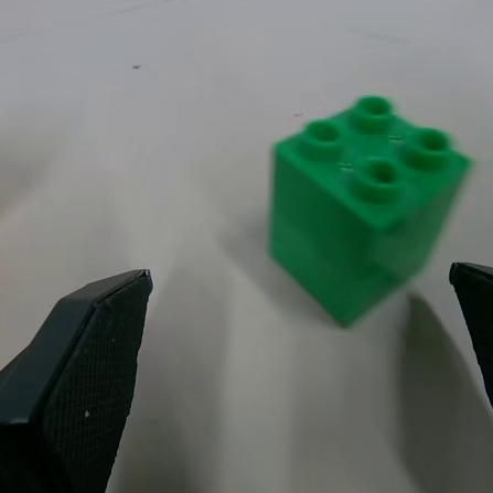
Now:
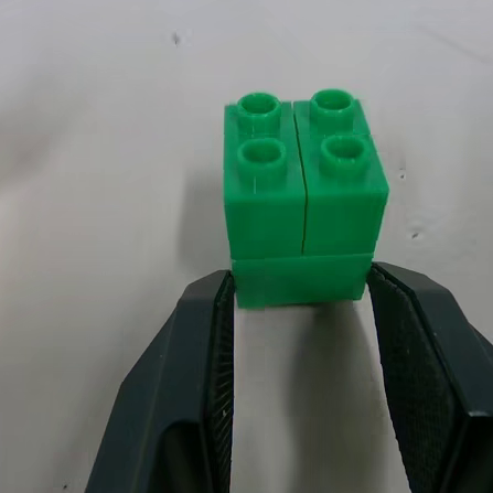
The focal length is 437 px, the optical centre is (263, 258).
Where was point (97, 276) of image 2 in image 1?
[121, 248]
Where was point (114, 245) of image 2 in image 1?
[128, 222]
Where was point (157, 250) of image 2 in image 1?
[171, 216]
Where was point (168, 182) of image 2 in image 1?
[161, 166]
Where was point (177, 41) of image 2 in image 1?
[129, 65]
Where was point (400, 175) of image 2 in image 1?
hidden
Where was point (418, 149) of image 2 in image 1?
hidden
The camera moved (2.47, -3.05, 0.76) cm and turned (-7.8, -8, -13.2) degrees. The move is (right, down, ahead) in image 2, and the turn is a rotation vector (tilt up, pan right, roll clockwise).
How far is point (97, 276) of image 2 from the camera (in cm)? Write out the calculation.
In image 1: (121, 248)
Lens distortion: small
With the camera's turn undone = (121, 248) rotated by (7.8, 8, 13.2) degrees = (196, 165)
Disparity in y = 165 − 276 = -111 px
Pixels from centre = 165 − 258 = -93 px
Depth = (focal length × move down − pixels from centre × move ahead) ÷ disparity = (437 × (-3.05) − (-93) × 0.76) ÷ (-111) = (-1332.85 − (-70.68)) ÷ (-111) = -1262.17 ÷ (-111) = 11.4 cm
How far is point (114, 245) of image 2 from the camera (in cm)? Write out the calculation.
In image 1: (128, 222)
Lens distortion: small
With the camera's turn undone = (128, 222) rotated by (7.8, 8, 13.2) degrees = (208, 141)
Disparity in y = 141 − 245 = -104 px
Pixels from centre = 141 − 258 = -117 px
Depth = (focal length × move down − pixels from centre × move ahead) ÷ disparity = (437 × (-3.05) − (-117) × 0.76) ÷ (-104) = (-1332.85 − (-88.92)) ÷ (-104) = -1243.93 ÷ (-104) = 12.0 cm
